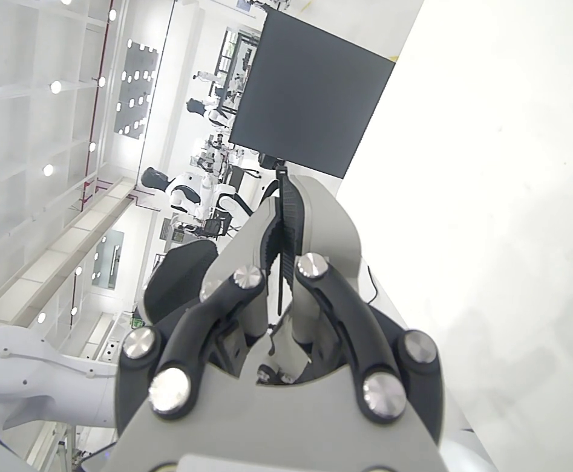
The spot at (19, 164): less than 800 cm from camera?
yes
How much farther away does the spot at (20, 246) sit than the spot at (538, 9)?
462 cm
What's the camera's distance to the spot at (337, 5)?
334 cm
